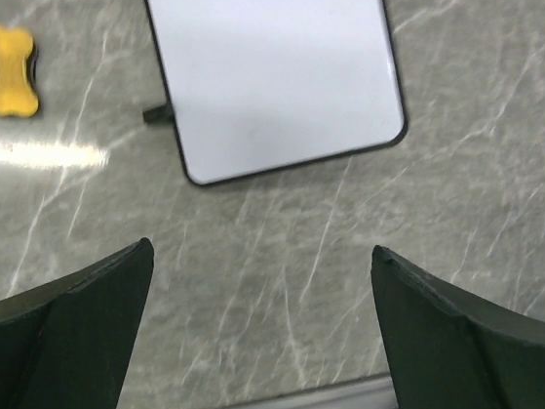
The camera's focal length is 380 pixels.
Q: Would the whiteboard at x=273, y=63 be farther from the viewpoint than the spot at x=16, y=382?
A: Yep
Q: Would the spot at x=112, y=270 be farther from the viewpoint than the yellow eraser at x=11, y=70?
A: Nope
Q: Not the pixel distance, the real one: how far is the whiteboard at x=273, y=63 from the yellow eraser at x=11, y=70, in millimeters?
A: 222 millimeters
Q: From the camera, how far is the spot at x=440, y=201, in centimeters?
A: 52.3 centimeters
